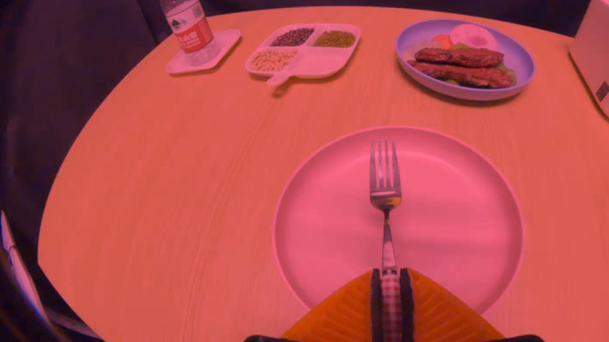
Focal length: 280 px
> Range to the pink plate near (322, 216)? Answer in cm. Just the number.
24.8
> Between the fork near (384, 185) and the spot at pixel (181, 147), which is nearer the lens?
fork near (384, 185)
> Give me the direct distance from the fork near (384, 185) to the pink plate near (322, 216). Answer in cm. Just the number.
8.2
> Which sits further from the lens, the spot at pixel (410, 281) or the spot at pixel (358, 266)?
spot at pixel (358, 266)
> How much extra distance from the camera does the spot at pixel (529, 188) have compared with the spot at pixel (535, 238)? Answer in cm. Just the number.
3.0
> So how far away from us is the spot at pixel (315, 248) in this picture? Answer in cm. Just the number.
23.2
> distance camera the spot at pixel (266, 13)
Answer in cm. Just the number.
58.3
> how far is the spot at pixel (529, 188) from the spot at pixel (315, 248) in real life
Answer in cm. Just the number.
21.7
